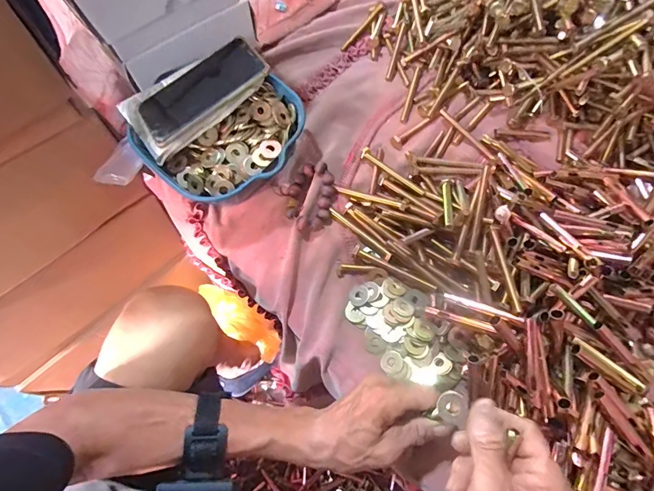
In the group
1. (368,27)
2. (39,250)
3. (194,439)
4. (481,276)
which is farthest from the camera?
(368,27)

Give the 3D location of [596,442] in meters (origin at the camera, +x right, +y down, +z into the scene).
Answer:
(0.248, 0.181, 0.341)

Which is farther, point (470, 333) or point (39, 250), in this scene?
point (39, 250)

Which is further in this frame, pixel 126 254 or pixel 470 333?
pixel 126 254

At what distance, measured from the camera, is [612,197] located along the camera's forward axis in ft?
1.481

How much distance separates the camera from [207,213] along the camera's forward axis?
1.636 ft

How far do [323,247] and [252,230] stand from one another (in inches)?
3.65

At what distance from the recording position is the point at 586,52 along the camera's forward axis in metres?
0.482

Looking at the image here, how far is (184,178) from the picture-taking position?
0.456 meters

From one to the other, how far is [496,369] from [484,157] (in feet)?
0.942

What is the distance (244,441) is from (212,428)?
0.031 metres

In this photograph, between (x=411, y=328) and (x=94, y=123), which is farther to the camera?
(x=94, y=123)

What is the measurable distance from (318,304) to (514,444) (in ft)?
0.761

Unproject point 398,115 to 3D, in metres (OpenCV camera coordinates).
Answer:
(0.104, -0.187, 0.543)

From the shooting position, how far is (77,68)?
56.0cm

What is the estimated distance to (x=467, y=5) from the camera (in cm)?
52.2

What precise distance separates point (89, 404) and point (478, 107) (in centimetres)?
58.7

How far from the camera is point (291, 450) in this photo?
34.4 cm

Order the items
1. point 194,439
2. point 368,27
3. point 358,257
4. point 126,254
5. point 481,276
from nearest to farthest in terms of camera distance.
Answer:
point 194,439
point 481,276
point 358,257
point 368,27
point 126,254

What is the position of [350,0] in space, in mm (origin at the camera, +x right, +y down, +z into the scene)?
(39, -404, 624)

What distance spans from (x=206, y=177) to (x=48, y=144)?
18.3 cm

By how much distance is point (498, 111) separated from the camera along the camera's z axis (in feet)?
1.807

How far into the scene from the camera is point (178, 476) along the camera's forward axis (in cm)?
36.1
